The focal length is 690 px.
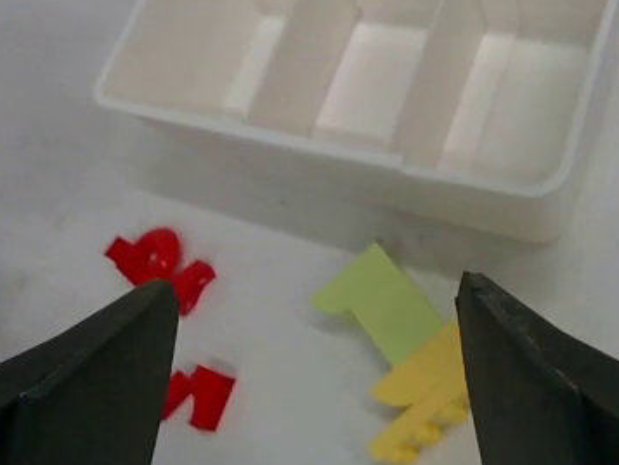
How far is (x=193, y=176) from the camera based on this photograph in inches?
18.12

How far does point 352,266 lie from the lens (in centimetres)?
35.1

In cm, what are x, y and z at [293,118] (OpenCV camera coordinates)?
(-0.9, -6.7, 40.4)

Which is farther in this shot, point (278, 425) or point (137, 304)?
point (278, 425)

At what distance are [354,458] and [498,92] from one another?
212 millimetres

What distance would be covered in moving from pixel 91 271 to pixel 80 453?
39.0 centimetres

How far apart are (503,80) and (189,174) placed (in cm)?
21.2

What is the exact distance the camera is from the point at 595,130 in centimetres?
33.8

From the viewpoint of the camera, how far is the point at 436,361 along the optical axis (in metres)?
0.32

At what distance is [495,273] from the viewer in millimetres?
349

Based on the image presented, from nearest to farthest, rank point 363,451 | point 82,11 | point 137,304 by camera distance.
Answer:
point 137,304 → point 363,451 → point 82,11

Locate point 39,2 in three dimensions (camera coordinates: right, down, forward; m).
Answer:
(-0.240, -0.204, 0.607)

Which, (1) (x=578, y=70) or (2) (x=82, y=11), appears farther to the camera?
(2) (x=82, y=11)

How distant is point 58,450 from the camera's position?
3.61 inches

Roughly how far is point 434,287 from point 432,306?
10mm

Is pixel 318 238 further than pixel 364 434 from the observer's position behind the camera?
Yes

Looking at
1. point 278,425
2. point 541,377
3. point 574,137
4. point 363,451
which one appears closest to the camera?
point 541,377

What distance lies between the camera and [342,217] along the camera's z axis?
15.71 inches

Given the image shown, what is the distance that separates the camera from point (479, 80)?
0.39 meters

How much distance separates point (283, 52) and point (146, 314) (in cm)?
27.4

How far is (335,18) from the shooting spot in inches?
16.25

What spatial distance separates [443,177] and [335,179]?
0.296 feet

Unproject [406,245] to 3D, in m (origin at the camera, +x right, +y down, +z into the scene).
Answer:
(0.053, 0.007, 0.375)
